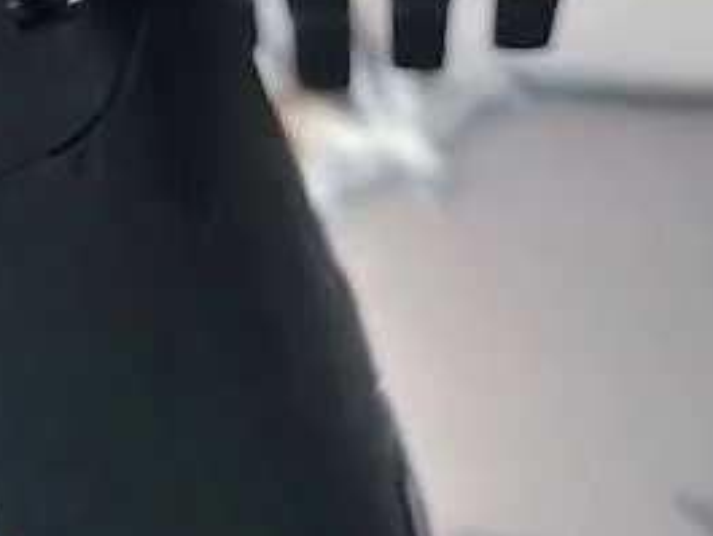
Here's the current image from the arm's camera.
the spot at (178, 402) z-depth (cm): 8.4
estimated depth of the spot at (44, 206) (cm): 6.7
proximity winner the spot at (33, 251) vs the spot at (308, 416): spot at (33, 251)
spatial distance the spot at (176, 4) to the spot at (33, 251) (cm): 2.5
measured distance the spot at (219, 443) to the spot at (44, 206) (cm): 3.4
